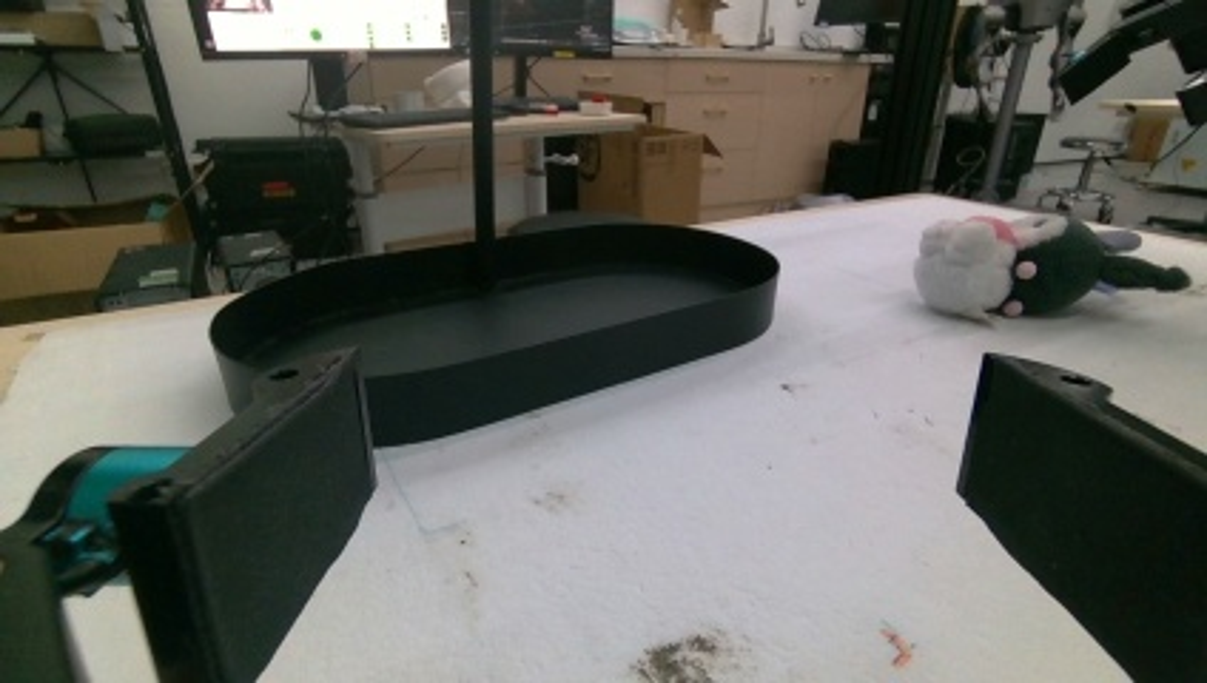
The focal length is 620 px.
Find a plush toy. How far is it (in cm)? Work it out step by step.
Location: (1012, 268)
Edges: (1051, 217), (1051, 311)
Apparent size = 311 − 217 = 94 px
Physical size ≈ 5.4 cm
Depth = focal length × physical size ÷ apparent size = 620 × 5.4 ÷ 94 = 35.6 cm
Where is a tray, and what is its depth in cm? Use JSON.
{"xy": [522, 323], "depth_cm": 34.7}
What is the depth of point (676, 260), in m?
0.43
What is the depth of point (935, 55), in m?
1.38
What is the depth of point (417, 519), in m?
0.20
